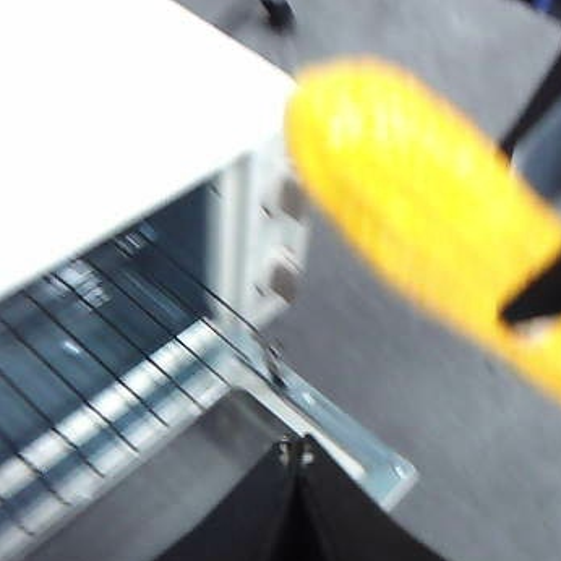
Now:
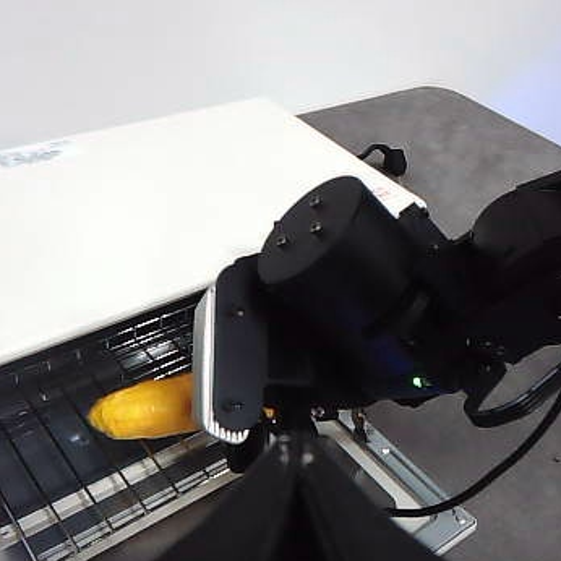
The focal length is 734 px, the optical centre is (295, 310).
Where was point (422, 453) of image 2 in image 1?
[346, 382]
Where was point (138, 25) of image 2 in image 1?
out of view
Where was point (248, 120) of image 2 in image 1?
[83, 2]
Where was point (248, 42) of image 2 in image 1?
out of view
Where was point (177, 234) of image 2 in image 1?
[0, 191]
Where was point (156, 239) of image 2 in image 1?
out of view
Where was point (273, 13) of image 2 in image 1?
out of view
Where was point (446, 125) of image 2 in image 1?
out of view
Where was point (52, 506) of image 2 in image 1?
out of view
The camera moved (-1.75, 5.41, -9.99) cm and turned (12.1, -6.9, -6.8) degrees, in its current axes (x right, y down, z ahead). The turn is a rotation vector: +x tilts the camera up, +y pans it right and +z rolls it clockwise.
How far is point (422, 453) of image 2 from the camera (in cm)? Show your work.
Same point in image 1: (346, 382)
Lens distortion: small
Without the rotation = (346, 382) rotated by (-12.1, 6.9, 6.8) degrees = (421, 558)
Shift in y = 558 − 453 = 105 px
Pixels from centre = 558 − 310 = 248 px
Depth = (focal length × move down − pixels from centre × move ahead) / shift = (734 × 5.41 − 248 × (-9.99)) / 105 = (3970.94 − (-2477.52)) / 105 = 6448.46 / 105 = 61.4 cm
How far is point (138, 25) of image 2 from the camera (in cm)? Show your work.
Same point in image 1: out of view, so can't triangulate
Depth by eye ≈ 87.3 cm
